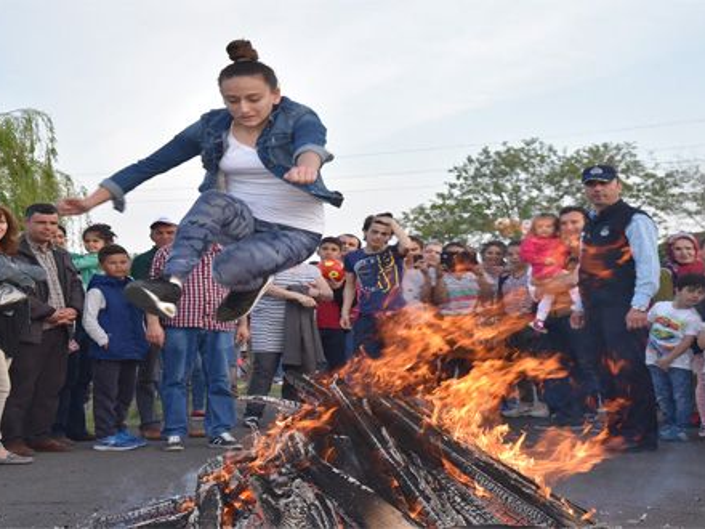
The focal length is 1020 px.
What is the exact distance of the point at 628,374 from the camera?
26.4 ft

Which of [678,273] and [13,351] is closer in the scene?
[13,351]

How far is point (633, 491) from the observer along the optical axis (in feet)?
20.7

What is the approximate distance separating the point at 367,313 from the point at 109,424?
109 inches

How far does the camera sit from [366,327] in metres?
10.5

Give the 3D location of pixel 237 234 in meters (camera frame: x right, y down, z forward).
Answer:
(-0.56, -0.14, 4.98)

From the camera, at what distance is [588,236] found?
334 inches

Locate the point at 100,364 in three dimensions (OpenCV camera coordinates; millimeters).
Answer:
(-2377, 943, 9632)

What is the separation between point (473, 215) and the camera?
48545 millimetres

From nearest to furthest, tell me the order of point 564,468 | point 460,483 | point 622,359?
point 460,483 → point 564,468 → point 622,359

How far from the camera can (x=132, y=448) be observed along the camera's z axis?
30.4ft

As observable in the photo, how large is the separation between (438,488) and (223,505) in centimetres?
90

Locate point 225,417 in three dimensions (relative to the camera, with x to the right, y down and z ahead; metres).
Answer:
(-1.12, 1.35, 9.03)

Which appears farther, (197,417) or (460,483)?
(197,417)

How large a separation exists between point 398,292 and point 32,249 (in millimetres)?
3514

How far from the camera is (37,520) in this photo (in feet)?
18.7

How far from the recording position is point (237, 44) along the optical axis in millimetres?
4838

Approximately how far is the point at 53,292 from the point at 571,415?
16.7ft

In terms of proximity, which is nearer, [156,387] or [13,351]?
[13,351]

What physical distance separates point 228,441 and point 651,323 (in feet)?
13.6

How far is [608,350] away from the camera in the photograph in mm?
8283

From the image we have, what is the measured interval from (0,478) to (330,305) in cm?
447

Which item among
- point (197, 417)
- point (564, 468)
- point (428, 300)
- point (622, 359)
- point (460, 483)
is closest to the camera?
point (460, 483)
